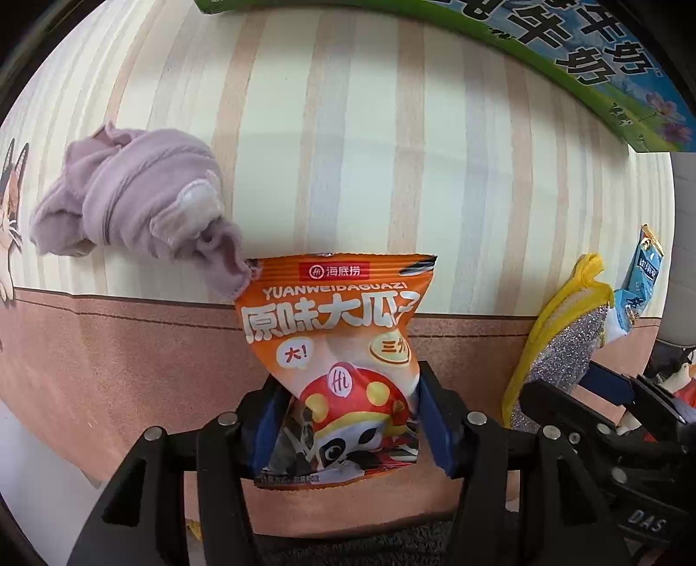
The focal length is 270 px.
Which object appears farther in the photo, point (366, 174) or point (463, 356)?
point (463, 356)

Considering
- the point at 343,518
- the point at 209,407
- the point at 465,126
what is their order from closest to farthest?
the point at 465,126 < the point at 209,407 < the point at 343,518

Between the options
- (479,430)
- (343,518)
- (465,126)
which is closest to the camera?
(479,430)

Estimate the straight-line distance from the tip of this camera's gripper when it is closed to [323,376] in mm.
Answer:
36

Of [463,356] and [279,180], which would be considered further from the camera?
[463,356]

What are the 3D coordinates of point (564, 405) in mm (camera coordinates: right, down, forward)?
(103, 54, 89)

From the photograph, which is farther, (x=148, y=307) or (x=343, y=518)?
(x=343, y=518)

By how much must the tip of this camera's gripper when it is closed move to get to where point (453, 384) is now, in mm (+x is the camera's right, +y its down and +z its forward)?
(59, 18, 8)

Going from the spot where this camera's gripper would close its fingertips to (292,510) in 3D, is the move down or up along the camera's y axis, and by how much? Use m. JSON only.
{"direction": "down", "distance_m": 0.136}

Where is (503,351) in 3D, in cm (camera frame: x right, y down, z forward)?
(9.0, 3.4, 13.6)

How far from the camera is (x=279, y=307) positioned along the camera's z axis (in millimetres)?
99

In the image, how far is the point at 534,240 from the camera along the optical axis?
11.6cm

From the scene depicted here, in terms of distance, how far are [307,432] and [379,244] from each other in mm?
83

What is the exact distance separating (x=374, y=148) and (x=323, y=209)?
0.034m

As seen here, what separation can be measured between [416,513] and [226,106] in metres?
0.311

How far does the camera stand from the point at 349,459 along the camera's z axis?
0.306 feet

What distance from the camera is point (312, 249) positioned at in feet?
0.365

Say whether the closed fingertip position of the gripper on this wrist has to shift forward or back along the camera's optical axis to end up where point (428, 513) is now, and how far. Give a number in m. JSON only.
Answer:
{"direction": "forward", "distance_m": 0.043}

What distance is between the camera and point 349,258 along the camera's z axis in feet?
0.338

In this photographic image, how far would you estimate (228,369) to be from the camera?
0.121 meters

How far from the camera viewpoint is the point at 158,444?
5.7 centimetres

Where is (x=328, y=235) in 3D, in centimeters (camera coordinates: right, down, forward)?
(-0.9, -2.4, 11.0)

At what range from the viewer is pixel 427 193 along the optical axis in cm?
10.7

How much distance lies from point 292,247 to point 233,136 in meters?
0.058

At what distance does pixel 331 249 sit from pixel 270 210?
31 millimetres

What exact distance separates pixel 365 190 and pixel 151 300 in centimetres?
11.7

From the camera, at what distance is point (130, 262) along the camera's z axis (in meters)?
0.101
